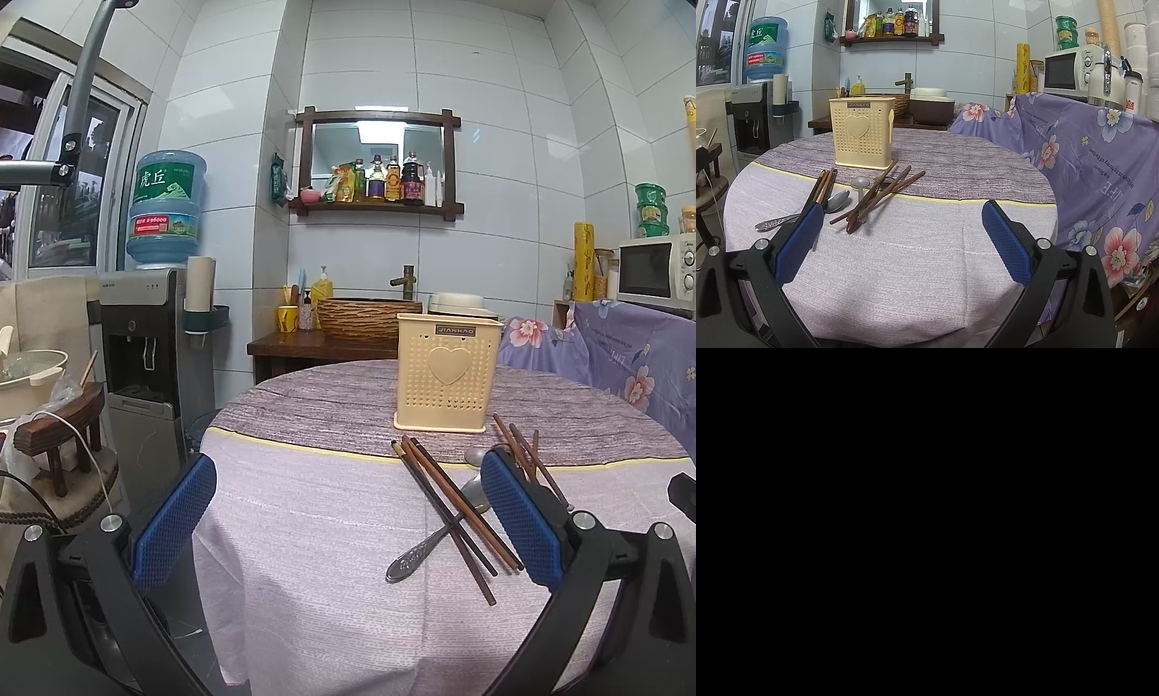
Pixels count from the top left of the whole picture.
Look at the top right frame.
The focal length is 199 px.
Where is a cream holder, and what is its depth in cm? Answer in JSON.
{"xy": [861, 131], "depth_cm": 41.9}
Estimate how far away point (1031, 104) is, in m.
0.933
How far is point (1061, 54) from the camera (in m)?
0.691
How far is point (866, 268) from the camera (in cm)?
17.8
